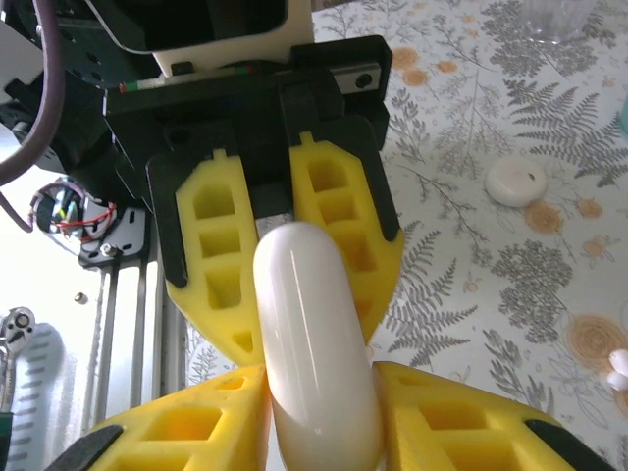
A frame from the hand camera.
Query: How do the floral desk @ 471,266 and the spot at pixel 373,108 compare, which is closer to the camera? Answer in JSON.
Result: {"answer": "spot at pixel 373,108"}
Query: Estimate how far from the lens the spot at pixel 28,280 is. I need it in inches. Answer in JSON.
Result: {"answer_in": 15.1}
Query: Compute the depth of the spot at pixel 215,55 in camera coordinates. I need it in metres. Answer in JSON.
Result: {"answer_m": 0.120}
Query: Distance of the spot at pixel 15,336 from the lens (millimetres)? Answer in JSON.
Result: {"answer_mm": 331}
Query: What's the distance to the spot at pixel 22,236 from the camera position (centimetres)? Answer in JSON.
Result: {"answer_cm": 41.4}
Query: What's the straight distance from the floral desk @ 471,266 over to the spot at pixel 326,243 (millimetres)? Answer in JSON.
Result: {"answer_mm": 263}
